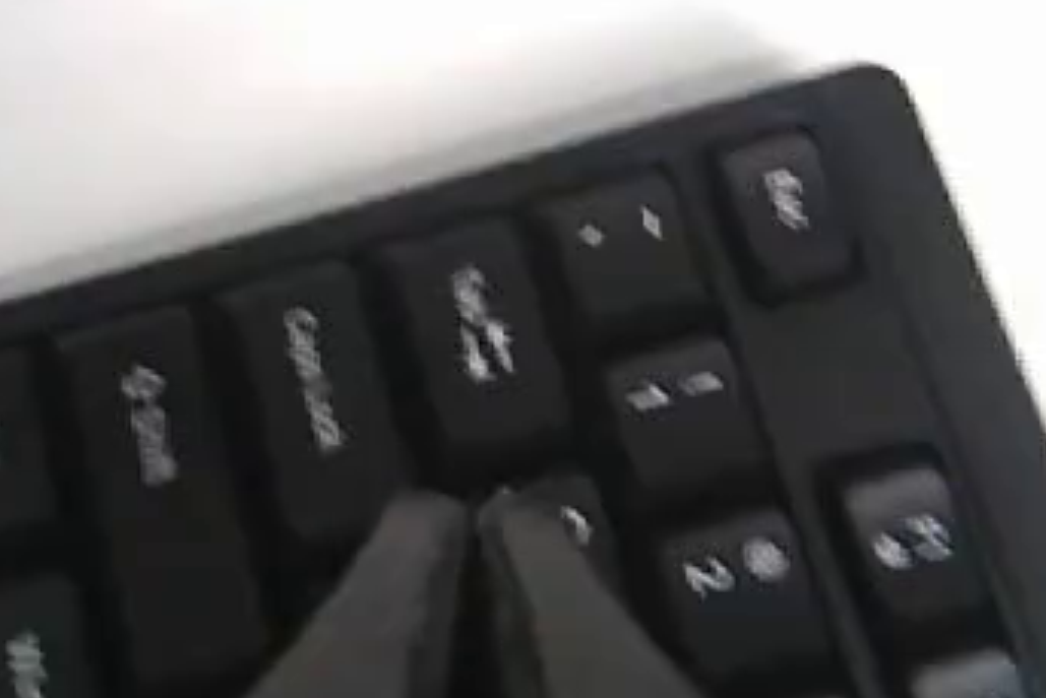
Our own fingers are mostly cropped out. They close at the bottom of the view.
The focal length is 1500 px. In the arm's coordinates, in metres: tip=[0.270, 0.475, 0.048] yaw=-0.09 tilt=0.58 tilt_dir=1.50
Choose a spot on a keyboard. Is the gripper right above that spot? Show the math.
Keyboard: at (709, 330)
Going straight down, the gripper lands at: (459, 659)
Gap right in the image ≈ 0.028 m
Gap up in the image ≈ 0.037 m
Image right, in the arm's axes = (cos(yaw), sin(yaw)) = (cos(-0.09), sin(-0.09)) = (0.996, -0.090)
Image up, in the arm's axes = (-sin(yaw), cos(yaw)) = (0.090, 0.996)
Move = gap right × image right + gap up × image up = 0.028 × (0.996, -0.090) + 0.037 × (0.090, 0.996) = (0.031, 0.034) m
Goal = tip + move = (0.270, 0.475) + (0.031, 0.034) = (0.301, 0.509) m
Length of the move = √(0.031² + 0.034²) = 0.046 m
Lined up (within 0.02 m)? 0.046 ≥ 0.02, so no
